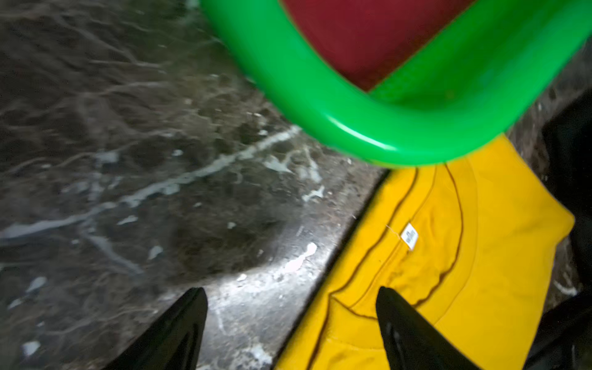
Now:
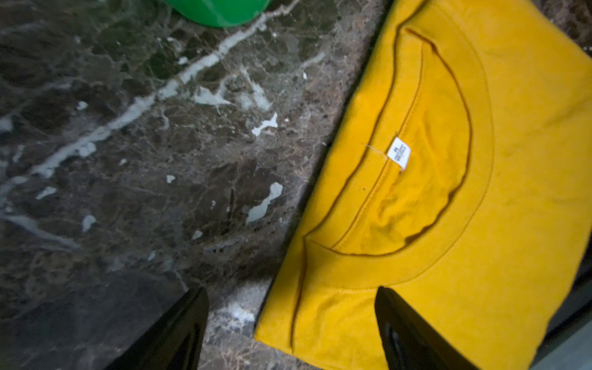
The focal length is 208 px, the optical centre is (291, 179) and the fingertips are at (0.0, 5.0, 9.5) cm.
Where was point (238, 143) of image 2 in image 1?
[290, 205]
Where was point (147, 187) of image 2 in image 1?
[211, 229]
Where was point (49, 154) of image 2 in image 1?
[139, 187]
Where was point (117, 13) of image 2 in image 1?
[223, 87]
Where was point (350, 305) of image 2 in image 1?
[355, 361]
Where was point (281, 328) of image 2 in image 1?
out of view
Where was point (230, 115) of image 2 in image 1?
[289, 181]
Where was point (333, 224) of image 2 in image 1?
[354, 287]
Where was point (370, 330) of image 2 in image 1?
out of view
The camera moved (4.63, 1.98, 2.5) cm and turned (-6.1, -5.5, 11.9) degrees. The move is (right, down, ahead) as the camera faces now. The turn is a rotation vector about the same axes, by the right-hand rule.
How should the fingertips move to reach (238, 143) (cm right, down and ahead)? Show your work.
In image 1: (290, 205)
Lens distortion: small
Corrected for the turn = (290, 205) rotated by (6.1, 5.5, -11.9) degrees = (313, 181)
Parallax in x = 313 - 238 = 75 px
Pixels from centre = 313 - 291 = 22 px
Depth = (focal length * move right - pixels from centre * move ahead) / parallax = (208 * 4.63 - 22 * 2.5) / 75 = (963.04 - 55) / 75 = 908.04 / 75 = 12.1 cm
Right of the camera = (x - centre x) * depth / focal length = (238 - 291) * 12.1 / 208 = -3.1 cm
Down from the camera = (y - centre y) * depth / focal length = (143 - 179) * 12.1 / 208 = -2.1 cm
Offset = (right, down, depth) - fingertips = (-3.1, -2.1, 12.1) - (0.0, 5.0, 9.5) = (-3.1, -7.1, 2.6) cm
Between the fingers? no
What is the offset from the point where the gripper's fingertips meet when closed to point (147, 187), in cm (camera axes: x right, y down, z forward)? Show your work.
In image 1: (211, 229)
Lens distortion: small
Corrected for the turn = (211, 229) rotated by (6.1, 5.5, -11.9) degrees = (244, 218)
Parallax in x = 244 - 147 = 97 px
Pixels from centre = 244 - 291 = -47 px
Depth = (focal length * move right - pixels from centre * move ahead) / parallax = (208 * 4.63 - (-47) * 2.5) / 97 = (963.04 - (-117.5)) / 97 = 1080.54 / 97 = 11.1 cm
Right of the camera = (x - centre x) * depth / focal length = (147 - 291) * 11.1 / 208 = -7.7 cm
Down from the camera = (y - centre y) * depth / focal length = (187 - 179) * 11.1 / 208 = 0.4 cm
Offset = (right, down, depth) - fingertips = (-7.7, 0.4, 11.1) - (0.0, 5.0, 9.5) = (-7.7, -4.6, 1.6) cm
Between the fingers? no
